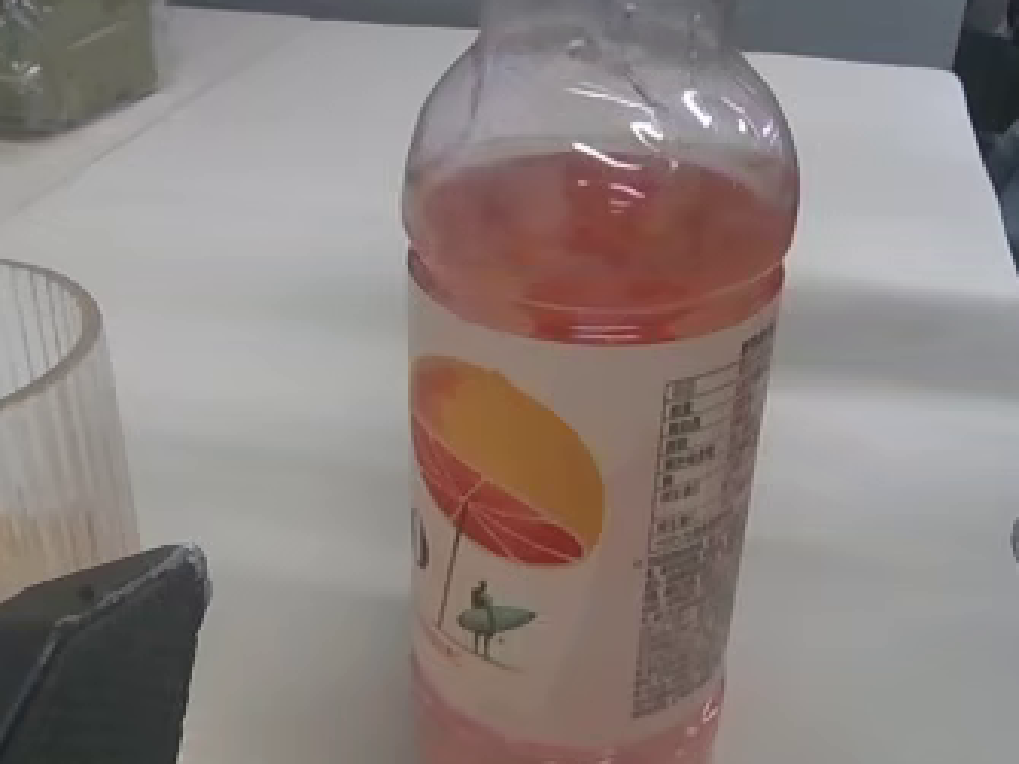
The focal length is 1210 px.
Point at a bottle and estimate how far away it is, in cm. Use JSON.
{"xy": [603, 156], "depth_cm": 16.8}
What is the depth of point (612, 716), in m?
0.21
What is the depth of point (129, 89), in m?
0.59
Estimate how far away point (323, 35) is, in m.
0.74
